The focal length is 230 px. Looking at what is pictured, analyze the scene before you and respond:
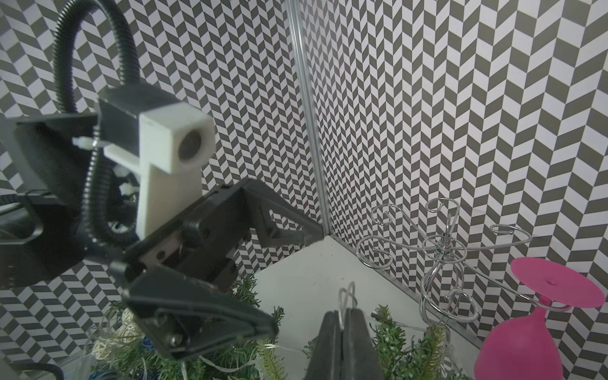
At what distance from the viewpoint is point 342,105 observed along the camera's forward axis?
652 millimetres

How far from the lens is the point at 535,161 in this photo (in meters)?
0.31

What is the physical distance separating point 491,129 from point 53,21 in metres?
0.85

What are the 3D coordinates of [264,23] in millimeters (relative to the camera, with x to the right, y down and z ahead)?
(-112, -457, 684)

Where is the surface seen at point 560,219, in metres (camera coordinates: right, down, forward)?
(0.369, 0.039, 0.301)

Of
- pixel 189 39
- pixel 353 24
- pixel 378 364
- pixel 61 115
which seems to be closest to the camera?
pixel 378 364

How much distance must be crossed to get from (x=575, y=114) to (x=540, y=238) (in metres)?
0.18

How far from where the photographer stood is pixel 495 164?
1.156 ft

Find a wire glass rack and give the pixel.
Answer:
(442,251)

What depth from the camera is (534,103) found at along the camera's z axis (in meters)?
0.29

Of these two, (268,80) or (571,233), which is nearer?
(571,233)

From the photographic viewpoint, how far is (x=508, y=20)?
0.951ft

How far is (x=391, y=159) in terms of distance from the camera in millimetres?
547

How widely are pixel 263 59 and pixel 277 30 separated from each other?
9.2cm

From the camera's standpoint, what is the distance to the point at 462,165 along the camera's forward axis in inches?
15.74

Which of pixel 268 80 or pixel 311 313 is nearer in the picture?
pixel 311 313

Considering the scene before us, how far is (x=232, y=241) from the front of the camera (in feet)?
0.66

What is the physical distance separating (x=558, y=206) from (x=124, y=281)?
48.8 centimetres

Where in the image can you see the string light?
[346, 297]
